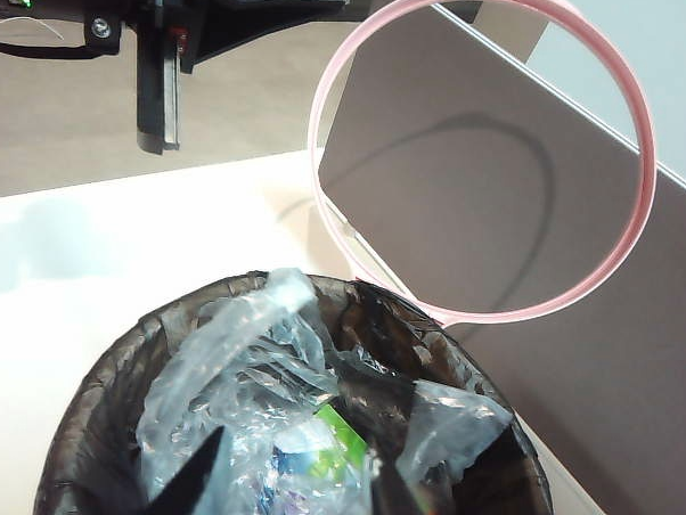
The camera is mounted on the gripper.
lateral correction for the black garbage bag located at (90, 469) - left
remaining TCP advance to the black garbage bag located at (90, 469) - 8.0 cm
